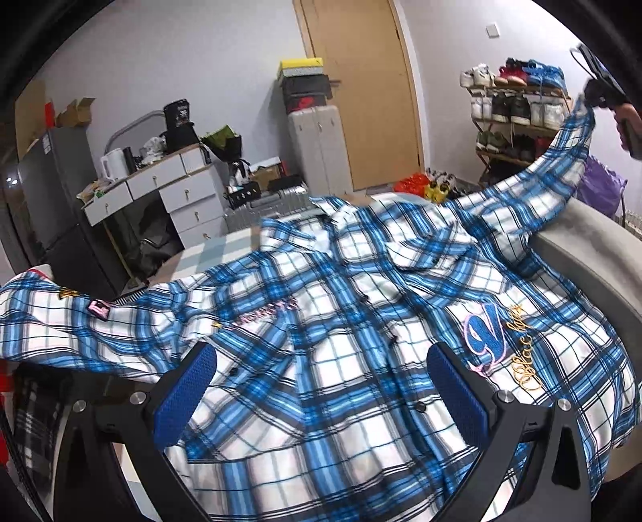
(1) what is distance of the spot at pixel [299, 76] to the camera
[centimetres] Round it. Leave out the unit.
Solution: 115
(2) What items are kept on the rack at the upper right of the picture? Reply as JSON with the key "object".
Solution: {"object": "shoes"}
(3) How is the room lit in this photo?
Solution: The room is brightly and fairly evenly lit.
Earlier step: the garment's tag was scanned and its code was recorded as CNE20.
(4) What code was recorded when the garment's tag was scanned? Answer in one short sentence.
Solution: The recorded code was CNE20.
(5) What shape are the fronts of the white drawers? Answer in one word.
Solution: Rectangular
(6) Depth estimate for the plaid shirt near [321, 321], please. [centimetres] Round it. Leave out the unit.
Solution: 29
